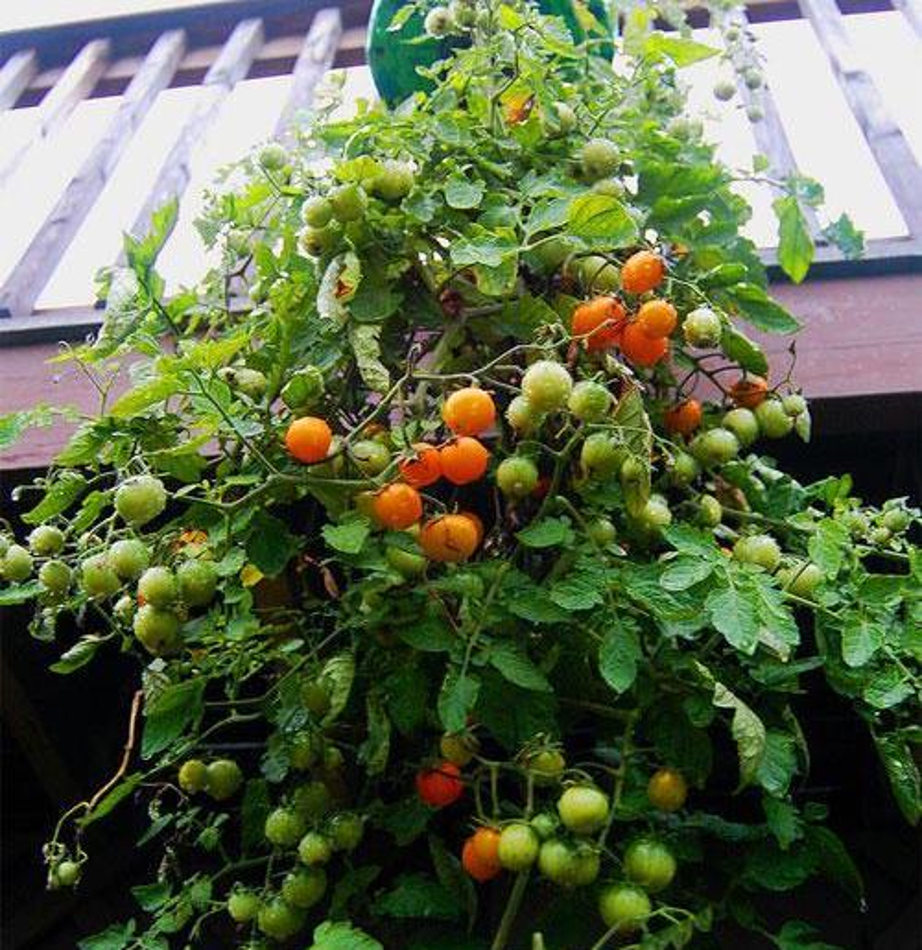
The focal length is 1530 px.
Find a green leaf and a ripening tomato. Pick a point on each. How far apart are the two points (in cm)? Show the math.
Green leaf: pixel (744, 733), depth ≈ 72.7 cm
Ripening tomato: pixel (598, 323), depth ≈ 79.2 cm
Gap in the image plane ≈ 21.1 cm
Depth gap = 79.2 - 72.7 = 6.5 cm
Distance = √(gap in the image plane² + depth gap²) = √(21.1² + 6.5²) = 22.1 cm
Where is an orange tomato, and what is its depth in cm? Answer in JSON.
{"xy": [449, 539], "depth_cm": 76.1}
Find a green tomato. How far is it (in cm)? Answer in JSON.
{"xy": [583, 808], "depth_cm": 72.0}
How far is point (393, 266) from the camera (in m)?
0.849
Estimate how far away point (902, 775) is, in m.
0.784
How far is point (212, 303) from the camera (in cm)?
93.5
